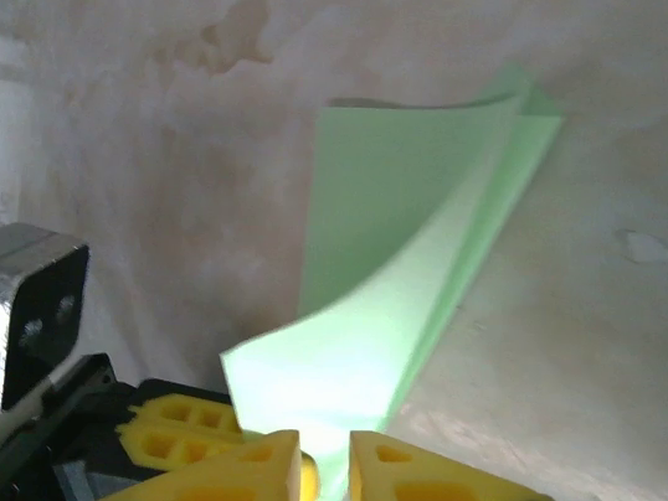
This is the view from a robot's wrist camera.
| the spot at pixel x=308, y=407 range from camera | 15 centimeters. |
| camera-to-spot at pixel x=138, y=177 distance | 24 centimeters. |
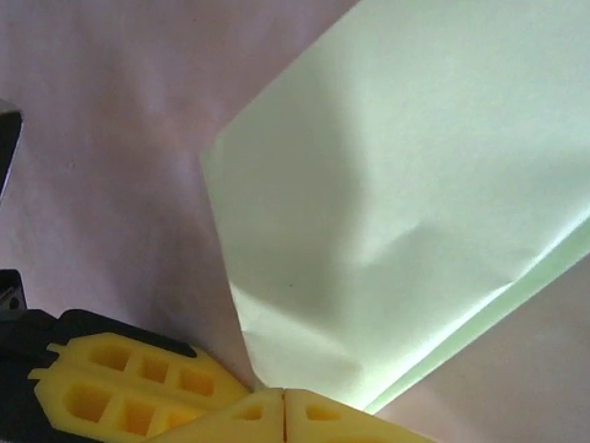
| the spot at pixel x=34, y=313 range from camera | 13 centimeters. |
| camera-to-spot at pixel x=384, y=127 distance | 9 centimeters. |
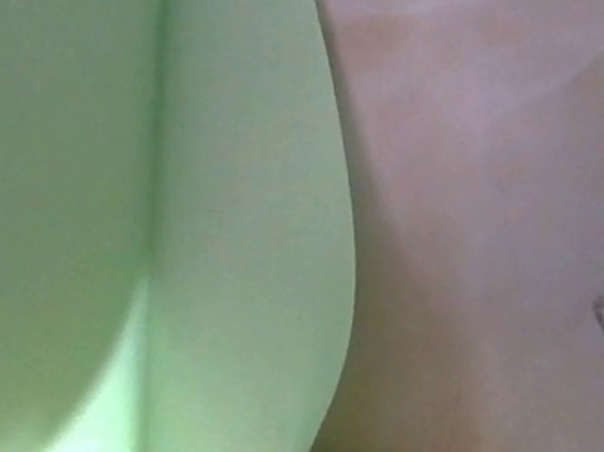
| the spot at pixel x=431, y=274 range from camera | 8 centimeters. |
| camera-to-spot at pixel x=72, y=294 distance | 10 centimeters. |
